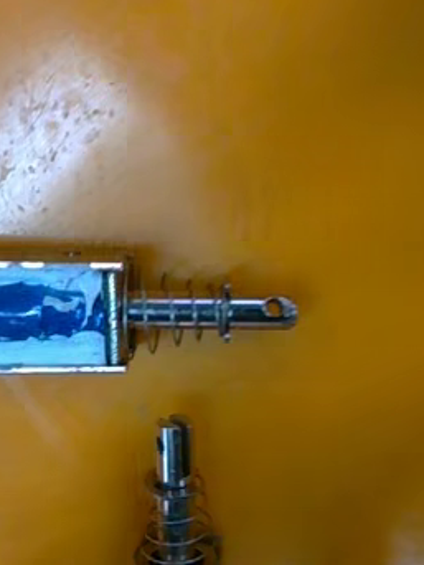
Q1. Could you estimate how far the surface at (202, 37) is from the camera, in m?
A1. 0.089 m

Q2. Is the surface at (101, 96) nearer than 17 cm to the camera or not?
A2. Yes

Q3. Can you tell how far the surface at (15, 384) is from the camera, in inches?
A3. 3.9 in

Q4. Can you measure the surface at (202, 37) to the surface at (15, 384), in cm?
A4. 5.8 cm

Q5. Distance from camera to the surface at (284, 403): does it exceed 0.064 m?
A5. Yes

